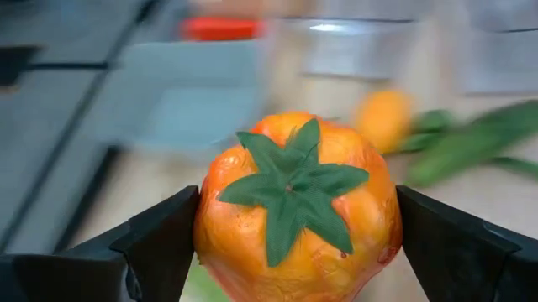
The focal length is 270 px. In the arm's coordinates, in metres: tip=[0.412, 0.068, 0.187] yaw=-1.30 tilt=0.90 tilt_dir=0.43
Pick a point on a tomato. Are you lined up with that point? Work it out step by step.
Tomato: pixel (296, 201)
Spot straight below the gripper: (296, 201)
Gap right in the picture ≈ 0.003 m
Gap up in the picture ≈ -0.010 m
Picture right, in the arm's axes = (cos(yaw), sin(yaw)) = (cos(-1.30), sin(-1.30)) = (0.267, -0.964)
Picture up, in the arm's axes = (-sin(yaw), cos(yaw)) = (0.964, 0.267)
Move = gap right · picture right + gap up · picture up = 0.003 · (0.267, -0.964) + (-0.010) · (0.964, 0.267) = (-0.009, -0.006) m
Goal = tip + move = (0.412, 0.068) + (-0.009, -0.006) = (0.403, 0.062) m
Length of the move = √((-0.009)² + (-0.006)²) = 0.011 m
Lined up (within 0.02 m)? 0.011 < 0.02, so yes
